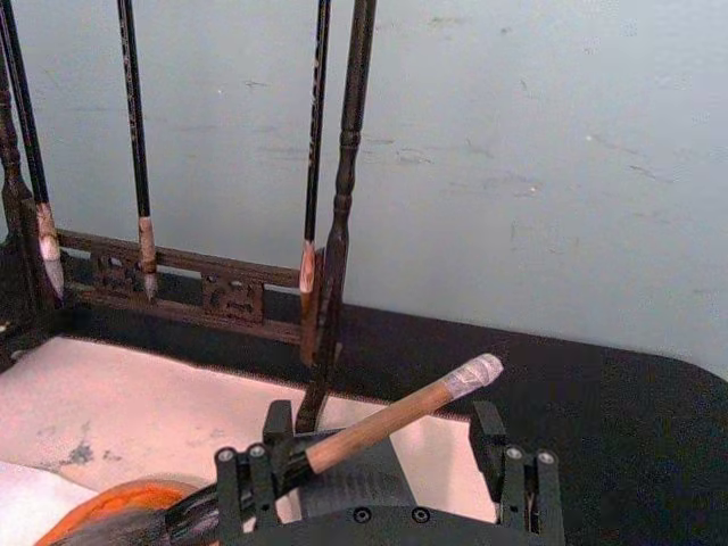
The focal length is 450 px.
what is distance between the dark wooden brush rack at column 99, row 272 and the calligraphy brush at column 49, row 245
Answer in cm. 3.9 centimetres
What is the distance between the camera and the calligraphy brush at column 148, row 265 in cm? 32.6 centimetres
